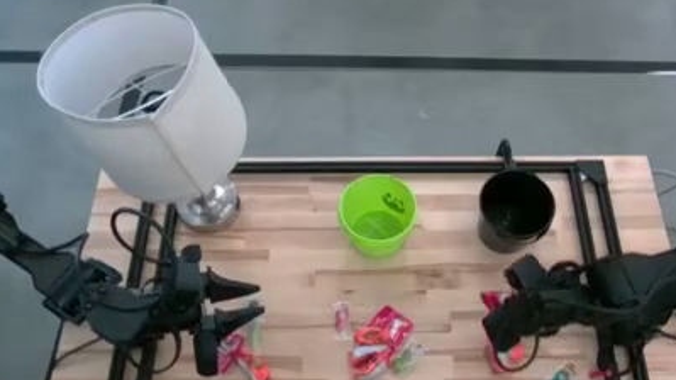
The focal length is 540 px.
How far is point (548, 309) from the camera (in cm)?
70.0
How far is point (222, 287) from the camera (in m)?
0.756
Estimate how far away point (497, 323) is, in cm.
80.2
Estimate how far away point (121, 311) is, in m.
0.617
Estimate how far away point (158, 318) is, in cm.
68.8
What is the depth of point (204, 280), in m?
0.755
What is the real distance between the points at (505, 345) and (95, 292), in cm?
56.0
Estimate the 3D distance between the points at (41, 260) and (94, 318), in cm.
15.6
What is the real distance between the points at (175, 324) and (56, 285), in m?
0.151
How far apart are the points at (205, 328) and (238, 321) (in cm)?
5.3
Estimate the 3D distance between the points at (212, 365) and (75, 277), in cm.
20.5
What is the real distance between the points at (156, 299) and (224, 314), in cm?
8.9
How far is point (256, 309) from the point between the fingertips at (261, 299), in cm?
2.4
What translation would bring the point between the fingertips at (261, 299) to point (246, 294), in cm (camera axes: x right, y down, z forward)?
-2.3, -0.6, 0.8
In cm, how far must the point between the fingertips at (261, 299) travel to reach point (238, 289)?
3.6
